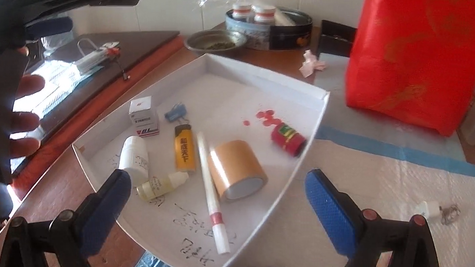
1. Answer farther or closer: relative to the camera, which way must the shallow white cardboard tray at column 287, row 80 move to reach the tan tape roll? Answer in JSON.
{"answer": "closer"}
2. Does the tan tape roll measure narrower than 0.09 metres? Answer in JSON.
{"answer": true}
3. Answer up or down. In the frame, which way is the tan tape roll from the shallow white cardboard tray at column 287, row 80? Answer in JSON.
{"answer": "down"}
